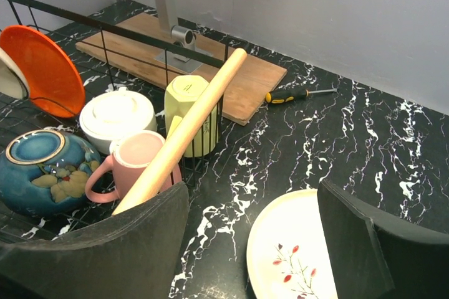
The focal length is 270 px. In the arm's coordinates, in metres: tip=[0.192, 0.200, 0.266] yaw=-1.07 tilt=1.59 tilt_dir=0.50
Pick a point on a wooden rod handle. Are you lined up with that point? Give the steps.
Wooden rod handle: pixel (145, 188)
Spot straight below the gripper: (229, 298)
Gap right in the image: about -0.074 m
Gap up in the image: about 0.029 m
Image right, in the arm's axes = (cos(yaw), sin(yaw)) = (cos(-1.07), sin(-1.07)) = (0.480, -0.877)
Image up, in the arm's axes = (-sin(yaw), cos(yaw)) = (0.877, 0.480)
Move = gap right * image right + gap up * image up = -0.074 * (0.480, -0.877) + 0.029 * (0.877, 0.480) = (-0.010, 0.079) m
New position = tip + move = (0.192, 0.200) + (-0.010, 0.079) = (0.182, 0.279) m
Distance to move = sqrt((-0.010)^2 + 0.079^2) = 0.080 m
Lined up (within 0.02 m)? 0.080 >= 0.02, so no
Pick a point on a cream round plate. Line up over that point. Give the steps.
Cream round plate: pixel (287, 255)
Spot straight below the gripper: (229, 298)
Gap right in the image: about 0.071 m
Gap up in the image: about 0.047 m
Image right, in the arm's axes = (cos(yaw), sin(yaw)) = (cos(-1.07), sin(-1.07)) = (0.480, -0.877)
Image up, in the arm's axes = (-sin(yaw), cos(yaw)) = (0.877, 0.480)
Move = gap right * image right + gap up * image up = 0.071 * (0.480, -0.877) + 0.047 * (0.877, 0.480) = (0.075, -0.040) m
New position = tip + move = (0.192, 0.200) + (0.075, -0.040) = (0.267, 0.160) m
Distance to move = sqrt(0.075^2 + (-0.040)^2) = 0.085 m
Already lined up (within 0.02 m)? 0.085 >= 0.02, so no
